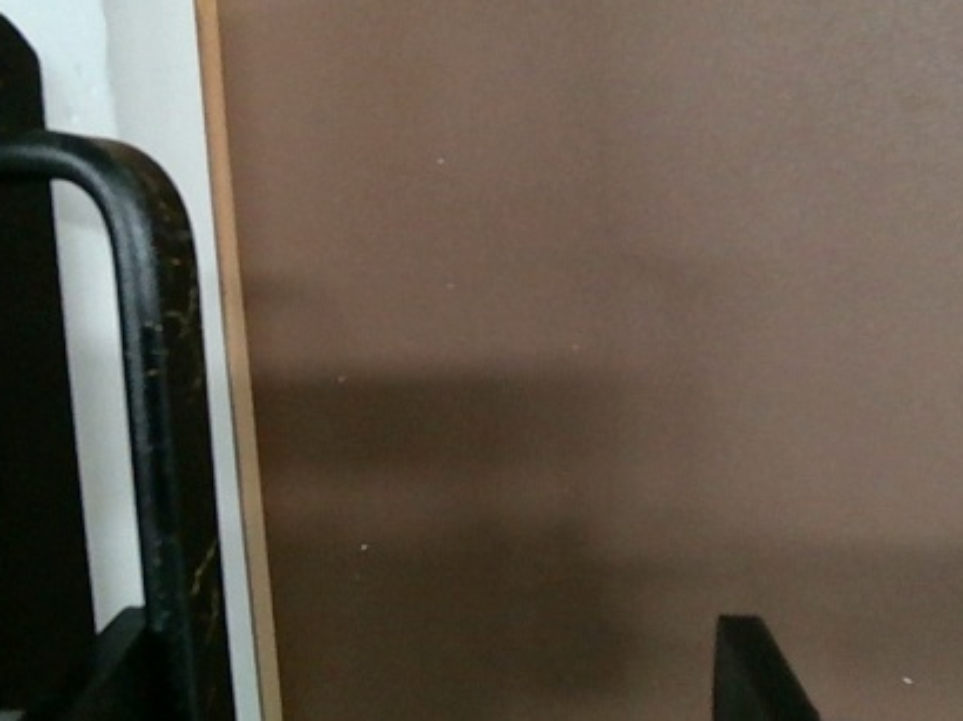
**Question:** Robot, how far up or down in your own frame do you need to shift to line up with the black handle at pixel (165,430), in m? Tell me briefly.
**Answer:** Jog 0.050 meters up.

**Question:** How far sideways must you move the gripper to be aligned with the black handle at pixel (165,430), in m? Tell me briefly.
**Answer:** 0.038 meters to the left, more or less.

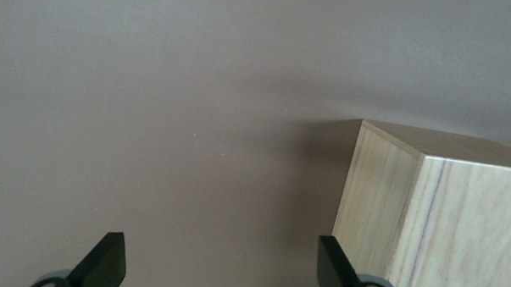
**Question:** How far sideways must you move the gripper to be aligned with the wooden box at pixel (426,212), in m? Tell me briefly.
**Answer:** 0.259 meters to the right, more or less.

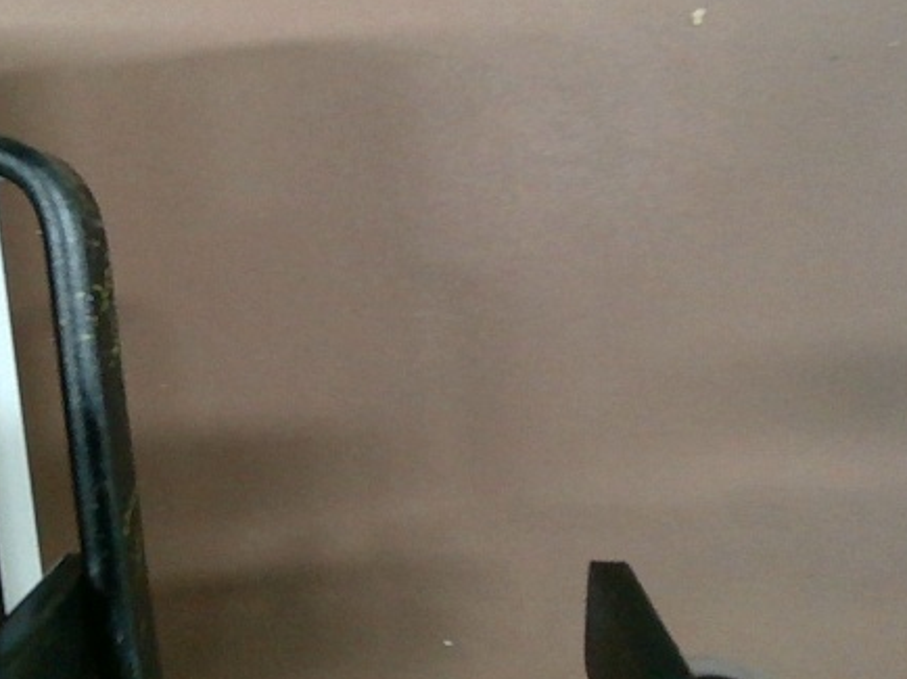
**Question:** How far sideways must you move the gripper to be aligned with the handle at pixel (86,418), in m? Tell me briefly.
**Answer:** 0.042 meters to the left, more or less.

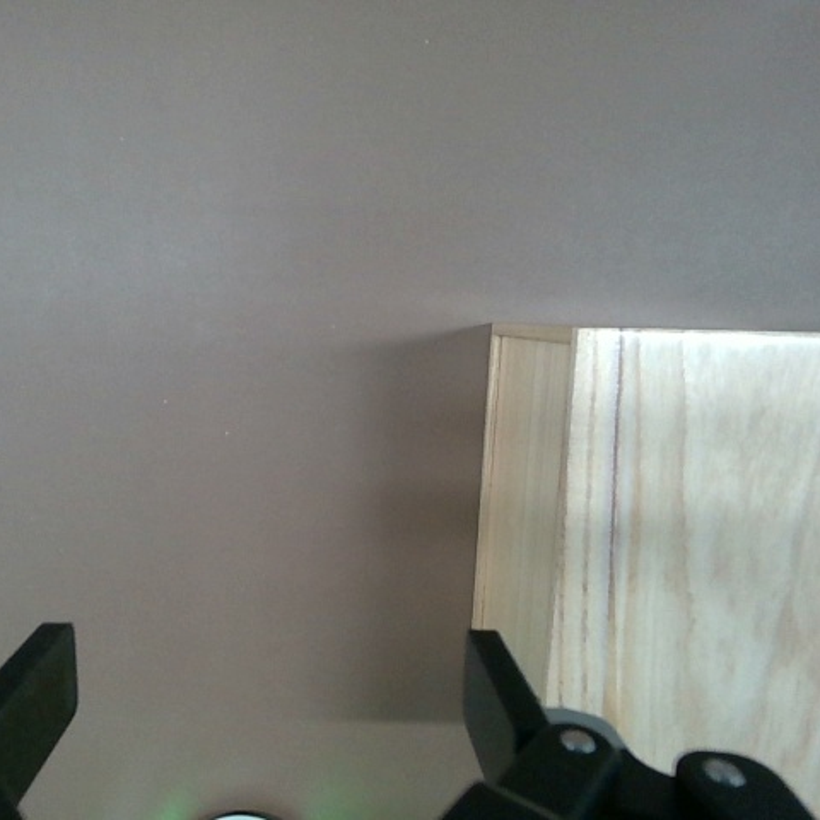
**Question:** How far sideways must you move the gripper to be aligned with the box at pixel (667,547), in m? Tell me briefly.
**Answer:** 0.244 meters to the right, more or less.

